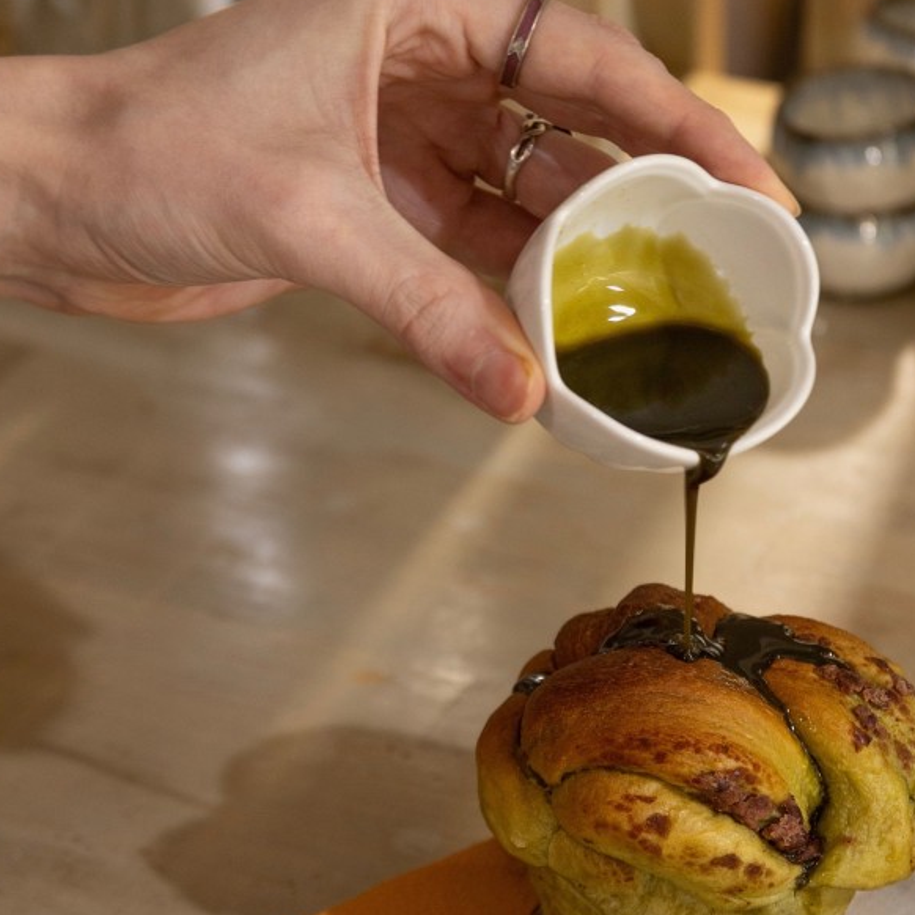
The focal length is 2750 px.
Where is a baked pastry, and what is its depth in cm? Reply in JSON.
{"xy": [706, 793], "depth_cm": 49.9}
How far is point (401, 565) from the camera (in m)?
0.698
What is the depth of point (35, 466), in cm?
75.1
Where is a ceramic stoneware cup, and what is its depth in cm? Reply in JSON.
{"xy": [725, 253], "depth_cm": 52.5}
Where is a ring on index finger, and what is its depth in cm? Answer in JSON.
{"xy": [522, 38], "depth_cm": 56.2}
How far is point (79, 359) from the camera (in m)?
0.803
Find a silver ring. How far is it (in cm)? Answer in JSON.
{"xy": [524, 151], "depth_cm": 60.3}
